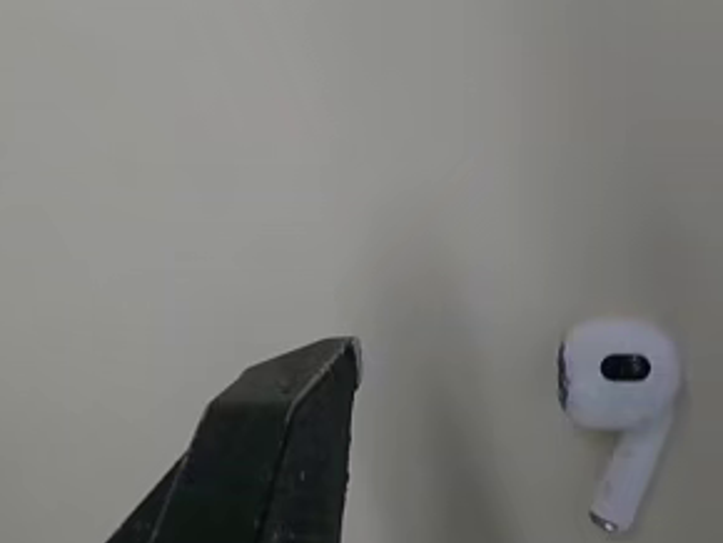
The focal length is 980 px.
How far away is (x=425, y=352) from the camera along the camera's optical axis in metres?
0.13

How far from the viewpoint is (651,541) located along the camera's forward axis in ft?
0.44

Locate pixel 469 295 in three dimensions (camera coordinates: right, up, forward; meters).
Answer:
(0.015, -0.003, 0.133)

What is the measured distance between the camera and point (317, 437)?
3.40 inches

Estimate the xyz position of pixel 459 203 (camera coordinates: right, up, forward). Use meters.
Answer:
(0.013, 0.009, 0.131)

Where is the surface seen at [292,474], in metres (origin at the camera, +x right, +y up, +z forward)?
(-0.005, -0.016, 0.076)

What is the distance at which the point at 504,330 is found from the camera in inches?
5.23

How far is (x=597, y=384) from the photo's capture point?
0.426 feet

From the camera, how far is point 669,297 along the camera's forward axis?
13.0cm

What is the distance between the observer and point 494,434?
135mm

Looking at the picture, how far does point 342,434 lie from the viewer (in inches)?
4.27

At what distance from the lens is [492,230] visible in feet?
0.43
